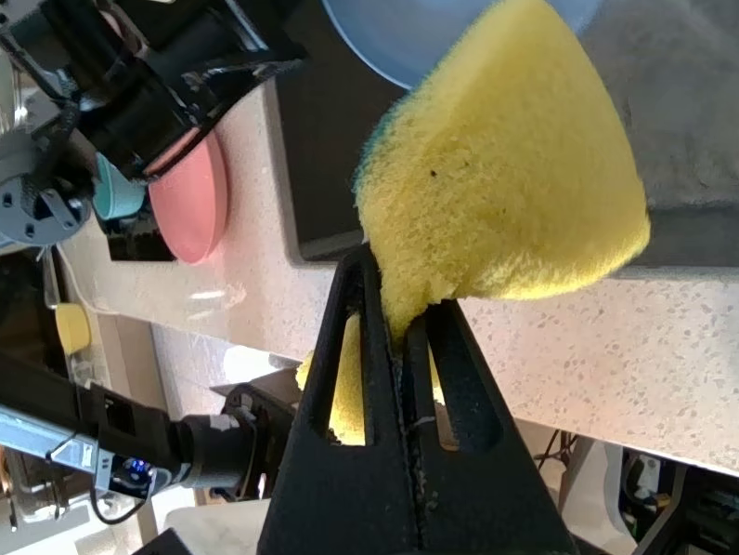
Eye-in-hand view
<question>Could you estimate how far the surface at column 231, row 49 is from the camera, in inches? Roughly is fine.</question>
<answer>14 inches</answer>
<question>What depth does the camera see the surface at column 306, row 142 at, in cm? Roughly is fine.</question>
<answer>62 centimetres</answer>
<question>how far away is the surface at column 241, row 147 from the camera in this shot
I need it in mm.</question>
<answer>642 millimetres</answer>
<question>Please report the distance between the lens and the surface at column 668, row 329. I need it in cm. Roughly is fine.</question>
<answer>32 centimetres</answer>
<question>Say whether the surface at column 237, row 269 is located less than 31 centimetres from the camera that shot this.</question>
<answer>No</answer>
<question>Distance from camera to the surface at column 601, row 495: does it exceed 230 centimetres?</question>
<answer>No</answer>
